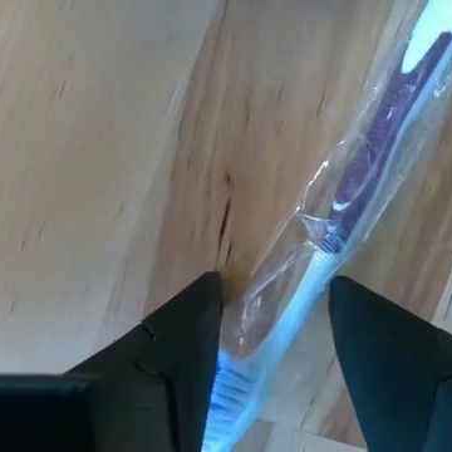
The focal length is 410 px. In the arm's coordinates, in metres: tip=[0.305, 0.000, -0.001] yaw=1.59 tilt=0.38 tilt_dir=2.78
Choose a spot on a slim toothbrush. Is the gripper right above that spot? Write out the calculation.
Slim toothbrush: pixel (338, 239)
Where the gripper would land: (276, 300)
Error right in the picture ≈ 0.012 m
Error up in the picture ≈ 0.017 m
Picture right, in the arm's axes = (cos(yaw), sin(yaw)) = (cos(1.59), sin(1.59)) = (-0.019, 1.000)
Picture up, in the arm's axes = (-sin(yaw), cos(yaw)) = (-1.000, -0.019)
Move = error right × picture right + error up × picture up = 0.012 × (-0.019, 1.000) + 0.017 × (-1.000, -0.019) = (-0.017, 0.012) m
Target = tip + move = (0.305, 0.000) + (-0.017, 0.012) = (0.288, 0.012) m
Distance to move = √((-0.017)² + 0.012²) = 0.021 m
Lined up (within 0.02 m)? 0.021 ≥ 0.02, so no
